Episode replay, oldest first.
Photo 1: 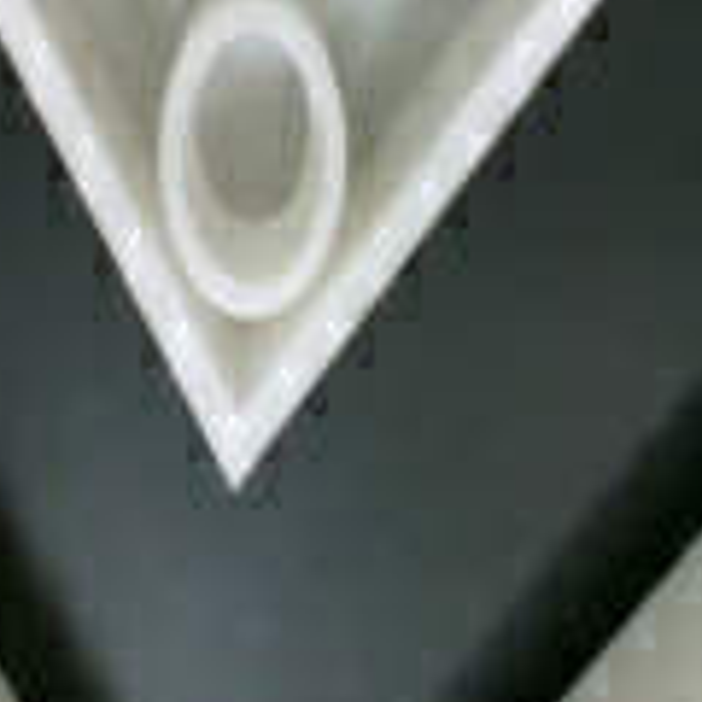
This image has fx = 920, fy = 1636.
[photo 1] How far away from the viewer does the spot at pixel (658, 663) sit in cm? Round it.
20
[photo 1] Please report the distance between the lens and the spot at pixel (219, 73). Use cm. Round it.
18
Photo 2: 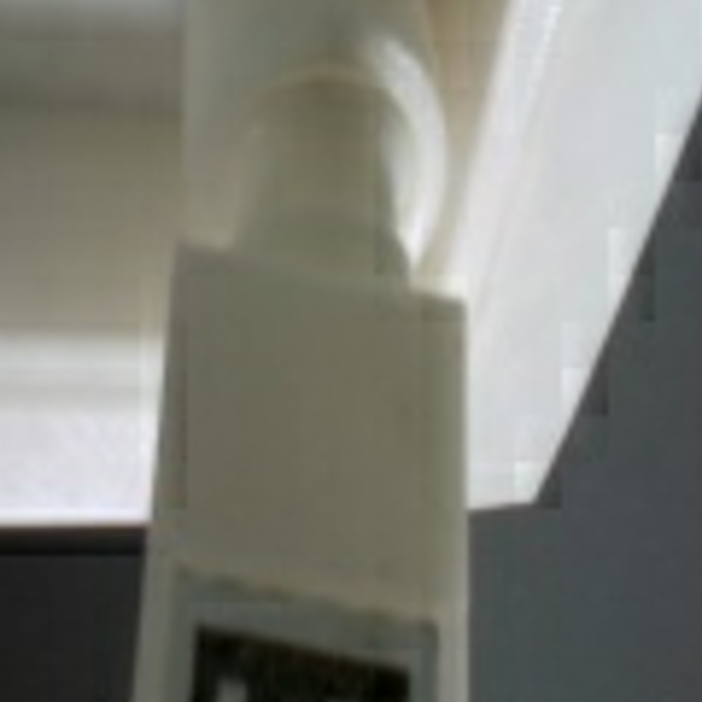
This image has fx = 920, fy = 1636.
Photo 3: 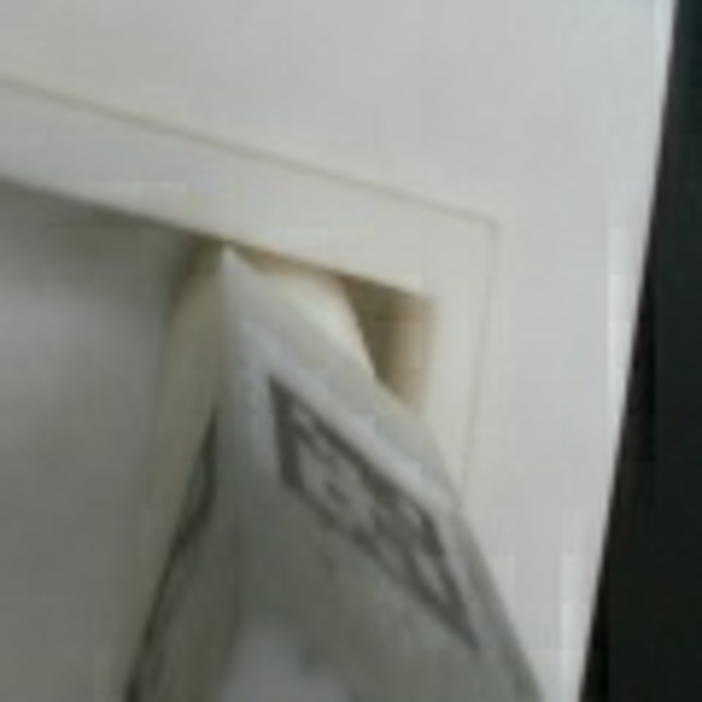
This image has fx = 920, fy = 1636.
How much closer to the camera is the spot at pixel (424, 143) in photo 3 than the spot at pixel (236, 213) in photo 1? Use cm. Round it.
7
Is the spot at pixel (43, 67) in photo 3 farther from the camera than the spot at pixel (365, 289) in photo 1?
No
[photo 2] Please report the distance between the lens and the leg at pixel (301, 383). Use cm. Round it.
9
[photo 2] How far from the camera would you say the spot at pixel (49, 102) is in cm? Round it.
14
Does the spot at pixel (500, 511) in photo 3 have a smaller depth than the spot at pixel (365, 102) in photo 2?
No
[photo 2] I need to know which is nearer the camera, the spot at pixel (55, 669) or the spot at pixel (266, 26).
spot at pixel (266, 26)
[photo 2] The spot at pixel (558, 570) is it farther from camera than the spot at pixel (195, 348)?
Yes
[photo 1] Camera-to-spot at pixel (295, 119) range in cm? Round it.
18
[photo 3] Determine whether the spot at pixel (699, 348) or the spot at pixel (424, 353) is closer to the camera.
spot at pixel (424, 353)
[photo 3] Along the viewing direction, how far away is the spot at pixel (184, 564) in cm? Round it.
8
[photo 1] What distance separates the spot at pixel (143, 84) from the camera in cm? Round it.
18
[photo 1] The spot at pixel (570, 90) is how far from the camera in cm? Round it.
19
